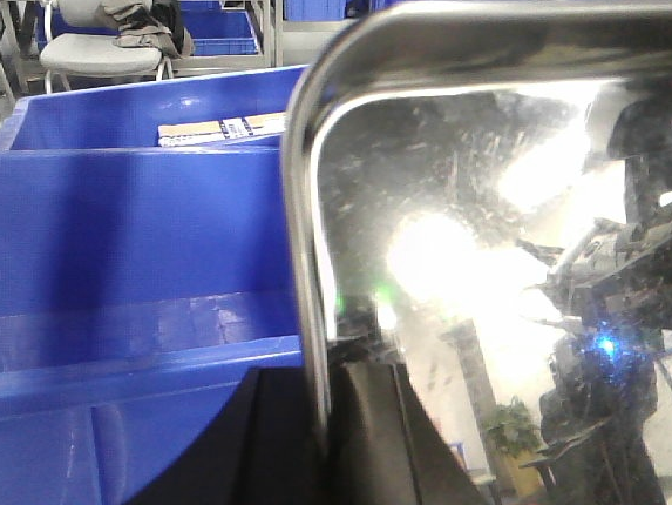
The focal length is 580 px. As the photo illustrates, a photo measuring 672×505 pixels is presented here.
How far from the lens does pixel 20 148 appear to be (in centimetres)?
64.8

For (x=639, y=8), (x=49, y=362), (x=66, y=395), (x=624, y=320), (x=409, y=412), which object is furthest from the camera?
(x=49, y=362)

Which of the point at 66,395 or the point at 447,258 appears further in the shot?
the point at 66,395

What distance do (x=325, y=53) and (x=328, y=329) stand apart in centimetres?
6.3

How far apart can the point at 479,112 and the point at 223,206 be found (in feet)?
1.533

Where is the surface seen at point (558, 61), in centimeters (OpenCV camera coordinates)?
(5.6, -4.8, 14.7)

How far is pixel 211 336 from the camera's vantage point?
1.892 feet

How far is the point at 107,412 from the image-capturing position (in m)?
0.284

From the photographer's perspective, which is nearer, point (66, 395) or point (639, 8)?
point (639, 8)

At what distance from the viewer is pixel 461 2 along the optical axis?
0.406ft

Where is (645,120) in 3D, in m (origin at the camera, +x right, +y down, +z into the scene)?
(0.085, -0.037, 0.164)

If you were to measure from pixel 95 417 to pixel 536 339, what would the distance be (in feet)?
0.714

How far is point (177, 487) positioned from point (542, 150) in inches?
4.90

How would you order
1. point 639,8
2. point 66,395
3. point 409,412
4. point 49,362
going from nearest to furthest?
1. point 409,412
2. point 639,8
3. point 66,395
4. point 49,362

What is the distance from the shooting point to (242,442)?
8.6 centimetres

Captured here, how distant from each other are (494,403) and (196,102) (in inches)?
30.78

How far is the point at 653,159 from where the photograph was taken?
0.167 meters

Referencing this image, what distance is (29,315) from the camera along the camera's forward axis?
57.9cm

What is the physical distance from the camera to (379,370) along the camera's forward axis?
0.107 meters

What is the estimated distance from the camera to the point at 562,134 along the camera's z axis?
15.7 cm

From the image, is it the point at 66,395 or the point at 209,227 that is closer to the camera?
the point at 66,395

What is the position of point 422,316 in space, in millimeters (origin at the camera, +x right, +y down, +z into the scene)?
(22, 16, 150)

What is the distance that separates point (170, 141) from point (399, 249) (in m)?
0.686
